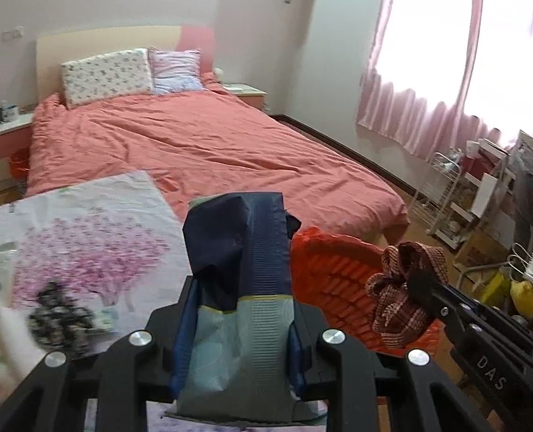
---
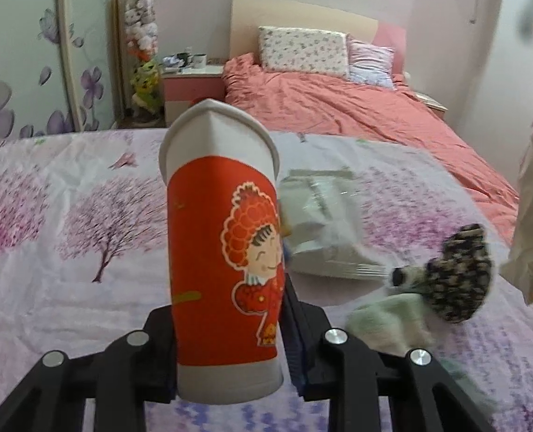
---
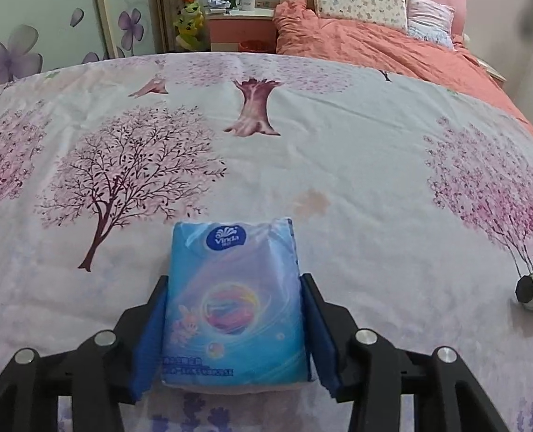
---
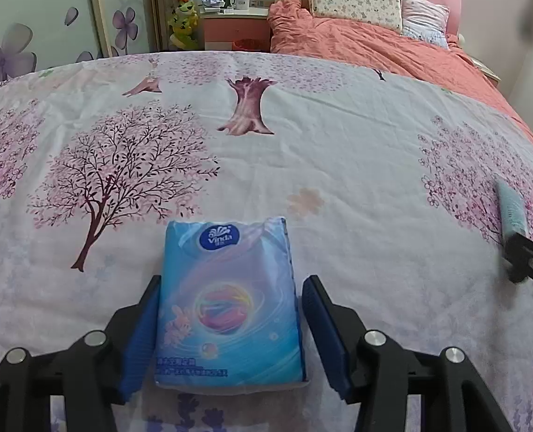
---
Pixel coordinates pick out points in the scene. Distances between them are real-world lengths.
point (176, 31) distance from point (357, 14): 1233 mm
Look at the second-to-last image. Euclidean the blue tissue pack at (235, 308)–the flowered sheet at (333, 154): 132 mm
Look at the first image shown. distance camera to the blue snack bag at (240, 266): 99 mm
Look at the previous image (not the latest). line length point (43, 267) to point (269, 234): 123 mm
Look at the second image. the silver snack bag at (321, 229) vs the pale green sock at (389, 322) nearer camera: the pale green sock
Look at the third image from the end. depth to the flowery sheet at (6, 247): 200 mm
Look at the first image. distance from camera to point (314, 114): 2982 mm
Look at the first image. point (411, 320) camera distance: 166 mm
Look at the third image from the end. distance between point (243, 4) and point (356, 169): 1958 mm
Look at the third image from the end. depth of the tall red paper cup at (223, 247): 69 mm
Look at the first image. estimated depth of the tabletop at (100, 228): 372 mm
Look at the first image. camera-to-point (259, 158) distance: 1255 mm
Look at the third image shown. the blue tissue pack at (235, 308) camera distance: 99 mm
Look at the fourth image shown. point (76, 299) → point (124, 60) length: 298 mm
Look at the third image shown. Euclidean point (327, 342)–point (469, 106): 381 mm
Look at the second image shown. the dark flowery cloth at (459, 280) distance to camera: 186 mm
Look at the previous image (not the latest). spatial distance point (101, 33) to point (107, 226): 1475 mm
